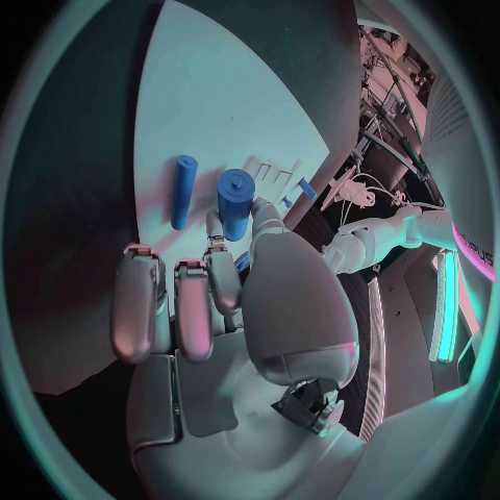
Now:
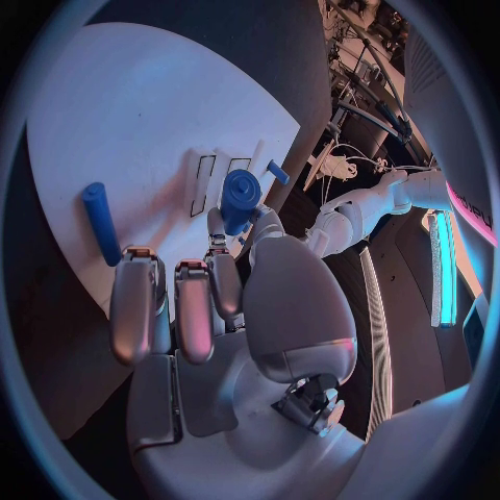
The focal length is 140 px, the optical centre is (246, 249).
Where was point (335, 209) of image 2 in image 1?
[352, 233]
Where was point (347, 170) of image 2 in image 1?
[366, 198]
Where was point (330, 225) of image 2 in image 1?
[346, 246]
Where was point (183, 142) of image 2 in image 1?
[251, 148]
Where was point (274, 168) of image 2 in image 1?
[304, 184]
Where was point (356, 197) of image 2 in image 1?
[372, 224]
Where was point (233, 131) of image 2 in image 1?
[283, 149]
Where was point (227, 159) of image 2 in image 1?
[277, 170]
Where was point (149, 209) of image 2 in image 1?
[213, 193]
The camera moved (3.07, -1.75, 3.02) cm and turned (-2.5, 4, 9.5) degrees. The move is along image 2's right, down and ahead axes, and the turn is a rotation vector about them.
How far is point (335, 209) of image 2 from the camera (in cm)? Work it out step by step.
In image 1: (352, 233)
Lens distortion: too large to triangulate
Depth by eye ≈ 31.9 cm
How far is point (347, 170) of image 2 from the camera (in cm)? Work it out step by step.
In image 1: (366, 198)
Lens distortion: too large to triangulate
Depth by eye ≈ 131.2 cm
